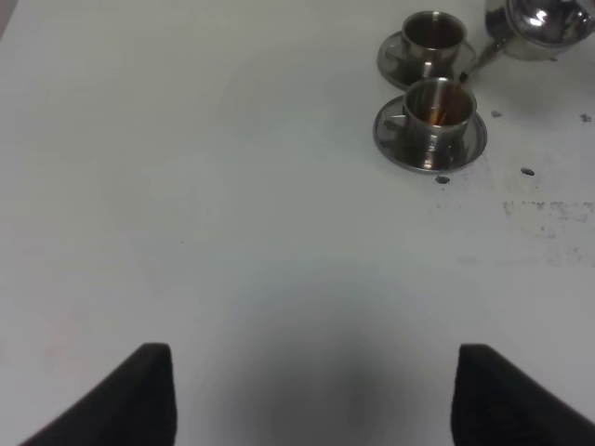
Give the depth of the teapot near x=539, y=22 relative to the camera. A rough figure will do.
38 cm

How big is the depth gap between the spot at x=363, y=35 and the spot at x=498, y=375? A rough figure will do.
46 cm

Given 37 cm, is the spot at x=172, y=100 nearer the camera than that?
No

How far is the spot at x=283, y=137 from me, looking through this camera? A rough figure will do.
48 cm

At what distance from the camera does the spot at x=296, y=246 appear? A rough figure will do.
42 cm

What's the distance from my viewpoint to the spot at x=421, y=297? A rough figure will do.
39 cm

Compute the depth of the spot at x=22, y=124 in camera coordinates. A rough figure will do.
49 cm

